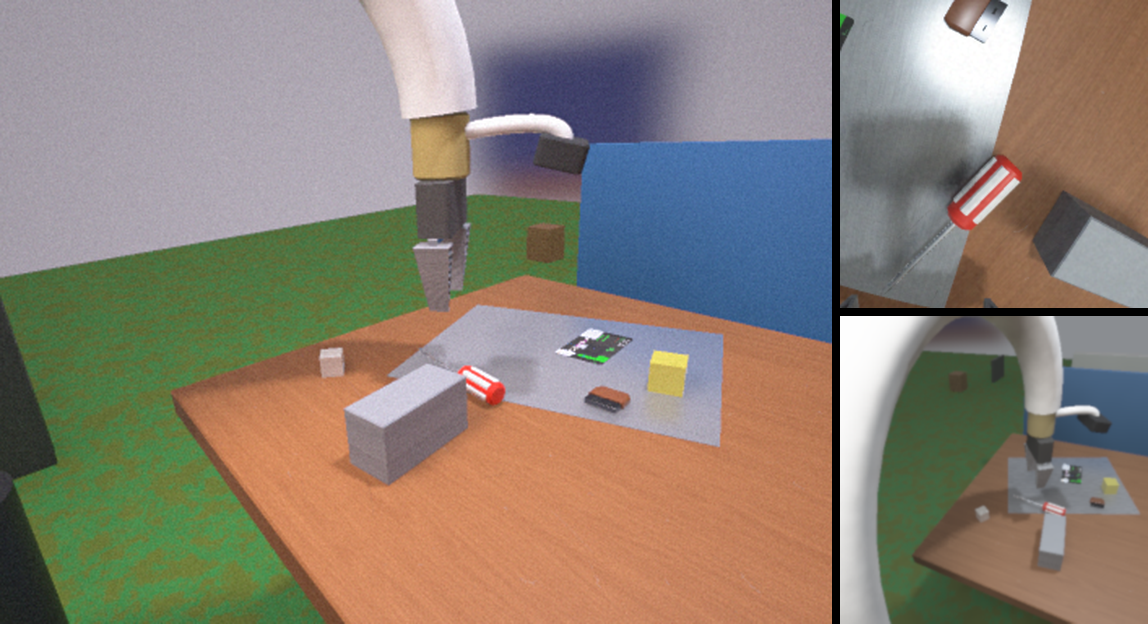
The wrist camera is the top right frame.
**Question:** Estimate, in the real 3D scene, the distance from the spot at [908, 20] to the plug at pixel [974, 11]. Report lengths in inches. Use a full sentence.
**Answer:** The direct distance between the spot at [908, 20] and the plug at pixel [974, 11] works out to 1.7 in.

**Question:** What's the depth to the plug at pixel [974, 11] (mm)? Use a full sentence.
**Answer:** Measured from the camera, the plug at pixel [974, 11] is 186 mm away.

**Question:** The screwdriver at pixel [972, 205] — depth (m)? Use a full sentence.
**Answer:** The distance from the camera to the screwdriver at pixel [972, 205] is 0.193 m.

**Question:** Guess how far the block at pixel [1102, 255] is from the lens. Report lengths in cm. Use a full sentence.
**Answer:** From the viewpoint of this photo, the block at pixel [1102, 255] is 18.2 cm away.

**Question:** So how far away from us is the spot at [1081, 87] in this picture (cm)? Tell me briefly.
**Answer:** The depth of the spot at [1081, 87] is 21.3 cm.

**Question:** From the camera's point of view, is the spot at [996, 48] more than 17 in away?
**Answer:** no

